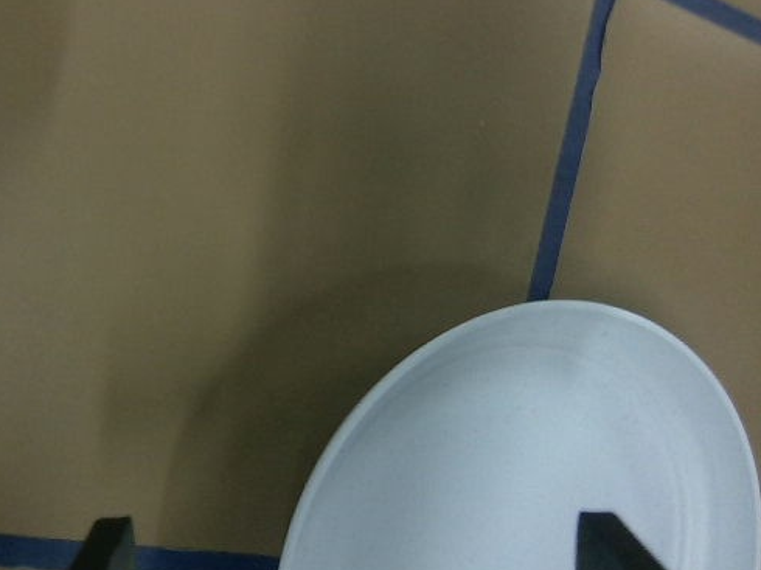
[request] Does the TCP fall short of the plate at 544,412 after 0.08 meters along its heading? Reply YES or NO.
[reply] YES
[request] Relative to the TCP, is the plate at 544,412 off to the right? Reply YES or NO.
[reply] YES
